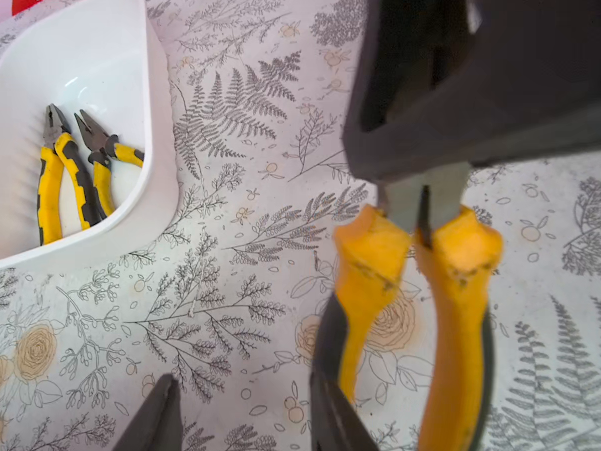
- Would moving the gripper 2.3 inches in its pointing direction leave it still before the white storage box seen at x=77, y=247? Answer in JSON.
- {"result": true}
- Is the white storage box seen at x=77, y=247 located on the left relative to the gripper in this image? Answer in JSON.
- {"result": true}
